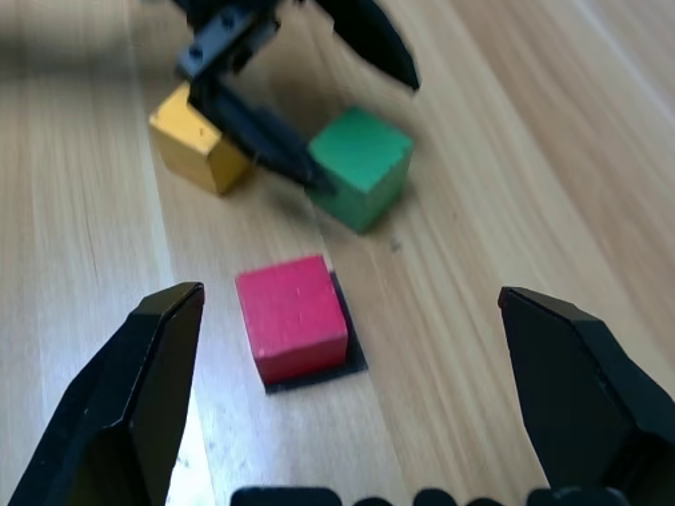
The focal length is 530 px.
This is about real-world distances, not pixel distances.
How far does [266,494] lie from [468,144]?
0.927 feet

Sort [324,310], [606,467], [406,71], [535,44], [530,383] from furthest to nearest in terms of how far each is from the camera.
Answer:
1. [535,44]
2. [406,71]
3. [324,310]
4. [530,383]
5. [606,467]

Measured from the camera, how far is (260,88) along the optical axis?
33.4cm

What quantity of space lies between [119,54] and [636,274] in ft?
1.109

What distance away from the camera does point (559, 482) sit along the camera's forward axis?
0.326ft

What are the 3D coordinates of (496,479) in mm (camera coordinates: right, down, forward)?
(68, 97, 224)

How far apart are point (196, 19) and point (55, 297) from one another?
0.154 metres

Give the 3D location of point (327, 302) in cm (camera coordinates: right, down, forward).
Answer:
(-0.4, 2.1, 22.2)

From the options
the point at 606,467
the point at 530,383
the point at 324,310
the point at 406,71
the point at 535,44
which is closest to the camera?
the point at 606,467

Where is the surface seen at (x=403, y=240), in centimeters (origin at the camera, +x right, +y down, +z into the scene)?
(3.5, -0.6, 28.2)

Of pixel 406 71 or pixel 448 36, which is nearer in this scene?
pixel 406 71

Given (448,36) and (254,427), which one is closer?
(254,427)

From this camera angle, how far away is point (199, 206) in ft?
0.956

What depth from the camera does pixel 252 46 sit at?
0.234m

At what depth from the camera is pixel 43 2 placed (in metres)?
0.370

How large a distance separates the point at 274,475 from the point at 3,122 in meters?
0.269

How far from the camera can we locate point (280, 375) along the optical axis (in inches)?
9.27

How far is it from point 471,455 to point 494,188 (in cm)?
14.5

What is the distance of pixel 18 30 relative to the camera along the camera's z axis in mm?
355

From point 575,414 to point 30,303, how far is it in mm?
259

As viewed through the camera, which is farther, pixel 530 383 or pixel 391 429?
pixel 391 429

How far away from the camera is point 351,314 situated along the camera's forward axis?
262 millimetres

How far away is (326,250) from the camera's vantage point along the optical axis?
0.279m
